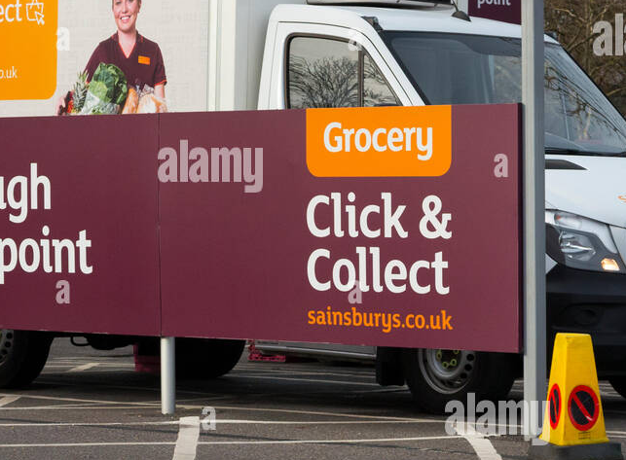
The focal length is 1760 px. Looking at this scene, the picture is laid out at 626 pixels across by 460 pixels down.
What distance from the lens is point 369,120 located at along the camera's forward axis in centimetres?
1117

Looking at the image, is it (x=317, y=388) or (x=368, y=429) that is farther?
(x=317, y=388)

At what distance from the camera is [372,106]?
11.6 meters

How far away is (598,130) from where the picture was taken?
498 inches

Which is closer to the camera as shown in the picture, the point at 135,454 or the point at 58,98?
the point at 135,454

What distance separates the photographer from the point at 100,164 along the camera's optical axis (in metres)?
12.2

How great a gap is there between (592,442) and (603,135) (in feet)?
10.7

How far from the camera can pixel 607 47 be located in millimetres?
30250

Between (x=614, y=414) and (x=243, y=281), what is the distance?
2748 mm

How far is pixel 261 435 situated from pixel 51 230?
2.37 m

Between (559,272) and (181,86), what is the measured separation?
3.18 meters

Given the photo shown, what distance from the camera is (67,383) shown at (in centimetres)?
1436

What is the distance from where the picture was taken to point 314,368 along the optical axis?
1643 cm

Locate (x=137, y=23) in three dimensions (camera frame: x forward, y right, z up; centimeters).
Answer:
(1286, -128, 151)

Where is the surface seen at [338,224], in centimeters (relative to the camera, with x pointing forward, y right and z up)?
(1126, 16, 4)

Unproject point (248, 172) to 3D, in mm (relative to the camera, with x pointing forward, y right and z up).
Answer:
(11601, -423, 379)

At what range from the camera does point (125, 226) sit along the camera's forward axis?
12148 millimetres

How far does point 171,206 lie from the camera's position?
12.0 metres

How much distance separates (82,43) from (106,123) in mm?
1123

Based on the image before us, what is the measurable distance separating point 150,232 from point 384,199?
6.04ft

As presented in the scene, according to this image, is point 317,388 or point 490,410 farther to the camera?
point 317,388
